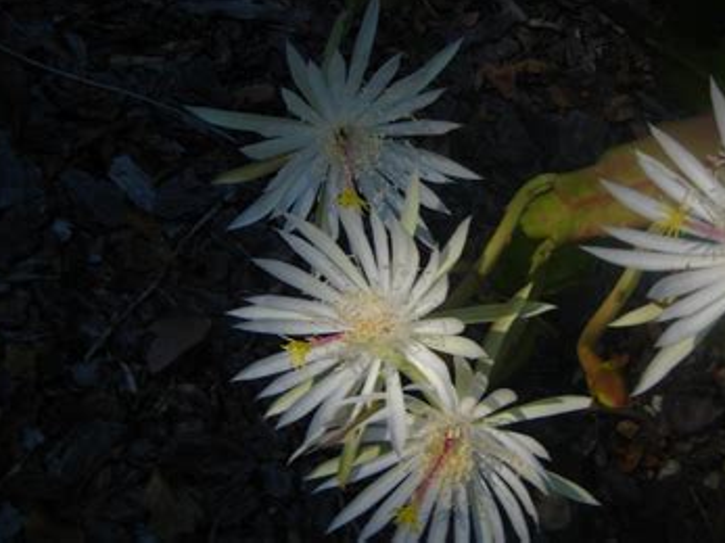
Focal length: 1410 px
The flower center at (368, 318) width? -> Around 30 millimetres across.
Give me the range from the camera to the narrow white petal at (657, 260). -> The camera is 635 millimetres from the narrow white petal at (657, 260).
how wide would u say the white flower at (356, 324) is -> The white flower at (356, 324): about 130 millimetres.
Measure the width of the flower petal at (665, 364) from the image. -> Roughly 9 millimetres.
